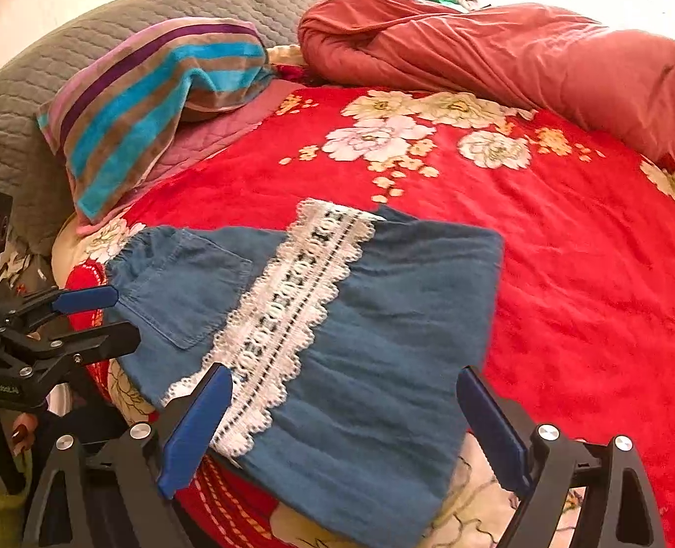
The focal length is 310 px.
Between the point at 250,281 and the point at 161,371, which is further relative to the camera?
the point at 250,281

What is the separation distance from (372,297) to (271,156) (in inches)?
13.37

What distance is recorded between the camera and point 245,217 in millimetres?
344

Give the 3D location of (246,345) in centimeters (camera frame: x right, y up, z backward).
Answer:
(-6.1, -4.7, -19.3)

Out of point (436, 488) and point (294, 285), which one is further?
point (294, 285)

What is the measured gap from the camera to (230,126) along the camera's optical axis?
609 mm

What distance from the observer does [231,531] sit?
12.9cm

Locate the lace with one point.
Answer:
(288, 318)

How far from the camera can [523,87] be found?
0.402 meters

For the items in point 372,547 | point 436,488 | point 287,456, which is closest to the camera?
point 372,547

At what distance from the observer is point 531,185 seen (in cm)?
29.1

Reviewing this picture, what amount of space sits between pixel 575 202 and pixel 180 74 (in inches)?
27.36

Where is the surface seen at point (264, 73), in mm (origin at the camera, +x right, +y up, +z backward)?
(-193, 525, -653)

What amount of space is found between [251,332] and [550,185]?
35.6 cm

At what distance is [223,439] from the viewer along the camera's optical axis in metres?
0.143

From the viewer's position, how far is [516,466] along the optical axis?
2.35 inches

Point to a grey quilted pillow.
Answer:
(11,125)

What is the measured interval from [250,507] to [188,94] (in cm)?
68.0

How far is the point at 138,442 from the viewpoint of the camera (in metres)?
0.060
